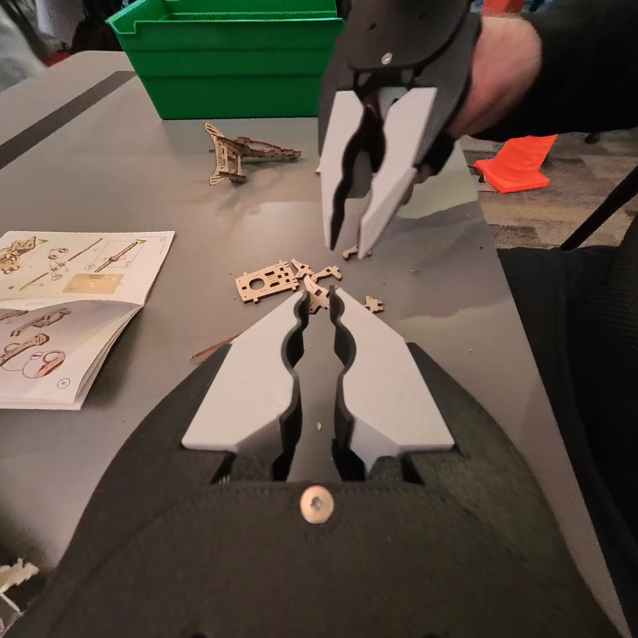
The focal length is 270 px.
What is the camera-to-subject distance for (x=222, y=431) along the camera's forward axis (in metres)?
0.066

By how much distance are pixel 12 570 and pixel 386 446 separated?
0.618 feet

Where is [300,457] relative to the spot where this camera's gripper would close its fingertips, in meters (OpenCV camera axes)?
(-0.011, 0.097, 0.007)

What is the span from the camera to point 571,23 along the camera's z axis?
184mm

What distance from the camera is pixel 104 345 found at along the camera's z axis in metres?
0.177

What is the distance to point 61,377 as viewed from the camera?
0.160 metres

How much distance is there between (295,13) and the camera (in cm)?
44.4

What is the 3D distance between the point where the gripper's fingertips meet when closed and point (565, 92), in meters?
0.252

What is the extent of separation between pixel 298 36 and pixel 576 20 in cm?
28.2

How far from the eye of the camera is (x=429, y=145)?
6.07 inches

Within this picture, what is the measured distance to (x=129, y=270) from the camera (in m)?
0.235

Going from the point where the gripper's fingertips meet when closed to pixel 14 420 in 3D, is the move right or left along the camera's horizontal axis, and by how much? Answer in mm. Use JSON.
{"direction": "left", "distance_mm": 194}

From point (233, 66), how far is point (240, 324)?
0.364m

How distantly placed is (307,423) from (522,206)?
1.740 meters

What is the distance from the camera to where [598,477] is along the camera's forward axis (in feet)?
0.499

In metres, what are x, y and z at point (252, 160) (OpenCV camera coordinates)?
(-0.085, -0.200, 0.339)

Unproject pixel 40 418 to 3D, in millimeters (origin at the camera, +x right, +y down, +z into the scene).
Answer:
(-178, 63, 170)

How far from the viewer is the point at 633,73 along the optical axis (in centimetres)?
19.8

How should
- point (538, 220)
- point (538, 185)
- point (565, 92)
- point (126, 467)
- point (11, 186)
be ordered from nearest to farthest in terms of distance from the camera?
point (126, 467), point (565, 92), point (11, 186), point (538, 220), point (538, 185)

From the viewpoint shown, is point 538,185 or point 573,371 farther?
point 538,185

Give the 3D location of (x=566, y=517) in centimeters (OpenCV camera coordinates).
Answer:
(13.2, 10.5, 14.2)

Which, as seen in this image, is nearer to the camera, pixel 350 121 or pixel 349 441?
pixel 349 441

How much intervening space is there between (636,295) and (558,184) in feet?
6.323

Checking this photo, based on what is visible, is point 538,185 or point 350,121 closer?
point 350,121

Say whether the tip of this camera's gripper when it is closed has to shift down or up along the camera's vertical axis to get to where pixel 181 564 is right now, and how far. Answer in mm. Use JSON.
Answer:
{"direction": "down", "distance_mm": 54}

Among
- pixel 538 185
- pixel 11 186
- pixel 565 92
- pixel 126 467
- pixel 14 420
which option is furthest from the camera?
pixel 538 185

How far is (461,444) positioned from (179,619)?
2.37 inches
